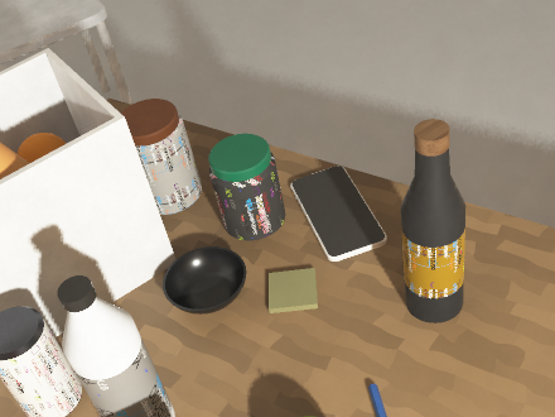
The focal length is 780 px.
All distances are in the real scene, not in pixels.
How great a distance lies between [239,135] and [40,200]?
252mm

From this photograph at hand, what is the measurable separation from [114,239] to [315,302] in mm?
236

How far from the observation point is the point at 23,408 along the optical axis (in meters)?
0.789

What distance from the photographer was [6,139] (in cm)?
94.5

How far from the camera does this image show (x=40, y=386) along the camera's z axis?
758 mm

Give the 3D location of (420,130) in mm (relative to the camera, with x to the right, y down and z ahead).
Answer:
(123, -67, 690)

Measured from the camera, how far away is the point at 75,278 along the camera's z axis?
65.3cm

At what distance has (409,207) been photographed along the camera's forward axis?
737 millimetres

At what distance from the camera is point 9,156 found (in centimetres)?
79.5

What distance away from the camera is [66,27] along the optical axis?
2.073 metres

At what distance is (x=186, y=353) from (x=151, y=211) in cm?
16.5

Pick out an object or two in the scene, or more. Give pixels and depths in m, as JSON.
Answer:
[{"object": "jar", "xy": [164, 153], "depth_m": 0.943}, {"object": "phone", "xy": [338, 214], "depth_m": 0.953}, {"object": "tile", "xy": [293, 291], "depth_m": 0.875}]

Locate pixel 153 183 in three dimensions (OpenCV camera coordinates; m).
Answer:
(-0.155, -0.031, 0.969)

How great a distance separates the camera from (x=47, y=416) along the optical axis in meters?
0.789

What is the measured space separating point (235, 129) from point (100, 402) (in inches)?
68.72
